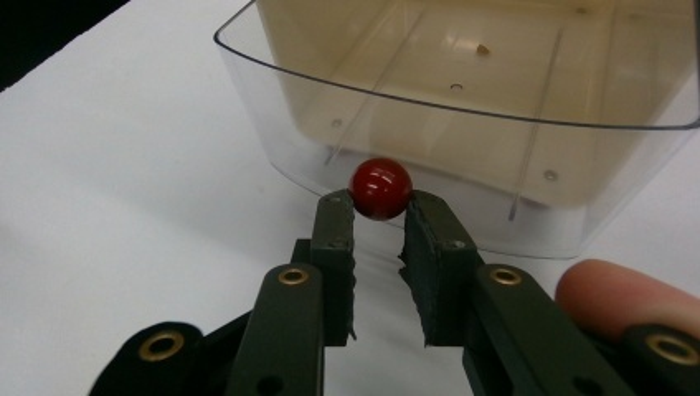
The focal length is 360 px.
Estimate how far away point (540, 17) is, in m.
0.224
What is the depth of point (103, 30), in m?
0.292
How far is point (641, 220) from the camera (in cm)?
14.2
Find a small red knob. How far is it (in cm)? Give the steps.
Location: (380, 188)
Edge pixels: (370, 218), (390, 159)
Apparent span = √((390 - 370)² + (218 - 159)²) = 62 px
Physical span ≈ 1.8 cm
Depth = focal length · physical span / apparent span = 360 · 1.8 / 62 = 10.5 cm
